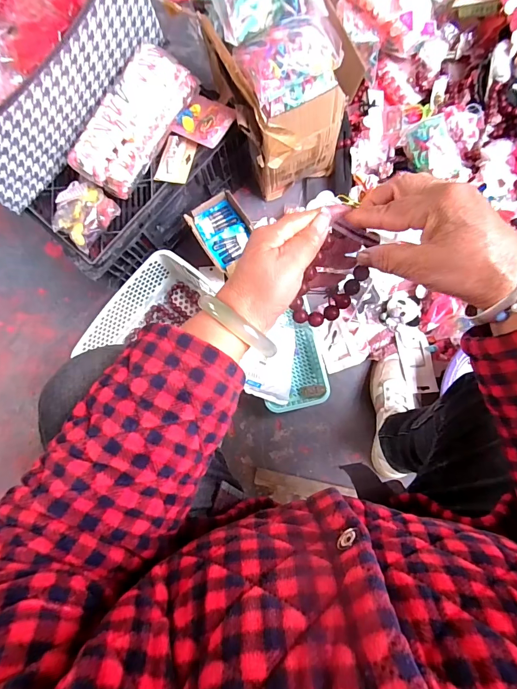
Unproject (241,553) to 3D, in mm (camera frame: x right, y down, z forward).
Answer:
(-10, 126, 220)

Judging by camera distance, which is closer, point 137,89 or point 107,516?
point 107,516

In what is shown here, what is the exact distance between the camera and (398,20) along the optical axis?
2.373 feet

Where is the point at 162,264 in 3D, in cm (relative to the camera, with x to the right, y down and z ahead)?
(-19.8, -16.5, 75.2)

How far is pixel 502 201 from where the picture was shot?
73.0 cm

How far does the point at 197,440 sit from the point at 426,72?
0.930 m

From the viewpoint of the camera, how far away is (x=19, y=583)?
19.6 cm

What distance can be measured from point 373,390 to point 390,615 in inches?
23.53

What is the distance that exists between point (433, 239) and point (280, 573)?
223 millimetres

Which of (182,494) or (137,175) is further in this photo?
(137,175)

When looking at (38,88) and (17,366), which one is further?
(17,366)

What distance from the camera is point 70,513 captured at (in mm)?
231

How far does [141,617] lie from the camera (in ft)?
0.614

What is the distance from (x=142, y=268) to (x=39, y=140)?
257 mm

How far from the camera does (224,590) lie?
19.4 cm

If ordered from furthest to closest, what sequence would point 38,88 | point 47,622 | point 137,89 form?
point 137,89
point 38,88
point 47,622

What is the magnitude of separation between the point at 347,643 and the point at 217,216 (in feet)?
2.215

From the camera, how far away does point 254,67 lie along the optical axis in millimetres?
522

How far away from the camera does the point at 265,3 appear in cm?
49.6

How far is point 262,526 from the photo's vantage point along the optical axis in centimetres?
25.0

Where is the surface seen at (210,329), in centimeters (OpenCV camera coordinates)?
(-3.5, -1.1, 27.0)

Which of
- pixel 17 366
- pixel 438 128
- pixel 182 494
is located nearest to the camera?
pixel 182 494

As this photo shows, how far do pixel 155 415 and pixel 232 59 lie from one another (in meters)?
0.535
